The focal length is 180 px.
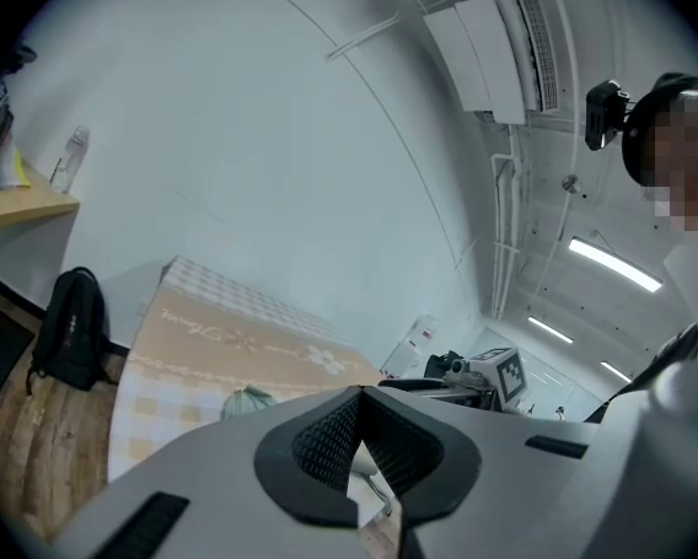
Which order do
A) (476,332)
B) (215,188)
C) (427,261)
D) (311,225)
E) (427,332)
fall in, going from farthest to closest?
(476,332), (427,332), (427,261), (311,225), (215,188)

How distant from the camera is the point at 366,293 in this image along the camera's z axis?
59.96 inches

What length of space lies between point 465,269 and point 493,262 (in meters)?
1.450

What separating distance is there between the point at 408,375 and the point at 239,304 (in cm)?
220.4

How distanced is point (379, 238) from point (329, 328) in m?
0.747

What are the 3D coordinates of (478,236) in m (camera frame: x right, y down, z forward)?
(1.937, -0.680, 2.415)

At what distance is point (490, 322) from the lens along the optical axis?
4118 millimetres

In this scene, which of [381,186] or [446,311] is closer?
[381,186]

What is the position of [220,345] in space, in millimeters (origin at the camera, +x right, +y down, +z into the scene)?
(-328, 163, 405)

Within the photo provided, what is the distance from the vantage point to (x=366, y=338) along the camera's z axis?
1762 mm

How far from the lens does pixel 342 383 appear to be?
23.78 inches

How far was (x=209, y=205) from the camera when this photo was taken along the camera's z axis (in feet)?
2.420

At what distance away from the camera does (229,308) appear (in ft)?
1.946

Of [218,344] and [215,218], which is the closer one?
[218,344]

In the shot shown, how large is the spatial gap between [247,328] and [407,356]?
2.009 metres

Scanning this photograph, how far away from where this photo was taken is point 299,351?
2.091 ft

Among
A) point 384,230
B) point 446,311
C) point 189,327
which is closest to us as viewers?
point 189,327

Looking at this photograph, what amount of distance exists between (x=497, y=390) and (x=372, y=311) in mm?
1509

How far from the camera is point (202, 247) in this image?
777 mm

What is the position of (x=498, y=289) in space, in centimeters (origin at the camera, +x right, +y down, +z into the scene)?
(285.7, 14.8, 294.9)

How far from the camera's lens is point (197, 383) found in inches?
10.38

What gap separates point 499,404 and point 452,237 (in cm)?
220.9

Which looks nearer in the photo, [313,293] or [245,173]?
[245,173]
